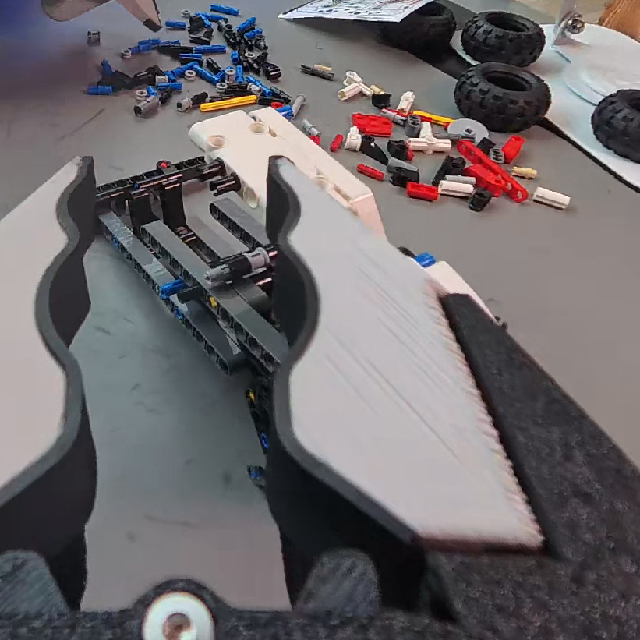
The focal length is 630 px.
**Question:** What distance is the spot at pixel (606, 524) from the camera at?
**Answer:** Approx. 7.5 centimeters.

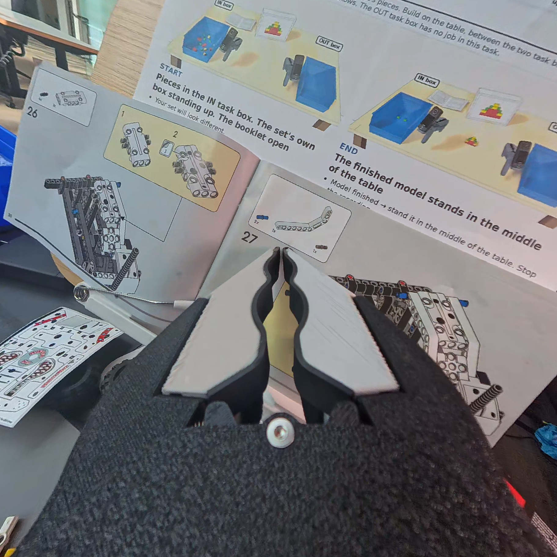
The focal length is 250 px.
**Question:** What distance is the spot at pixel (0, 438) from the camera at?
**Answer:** Approx. 22.6 centimeters.

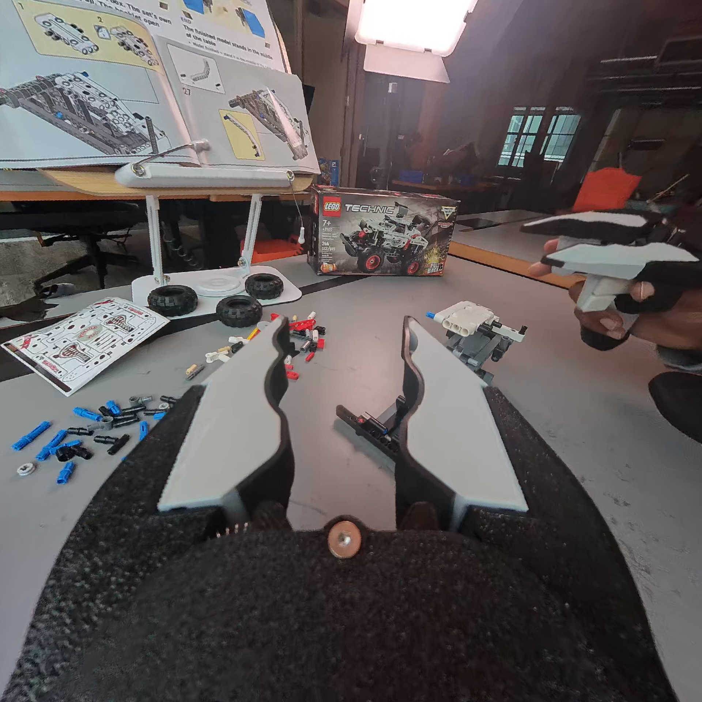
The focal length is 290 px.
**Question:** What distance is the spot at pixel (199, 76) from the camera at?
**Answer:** Approx. 33.4 centimeters.

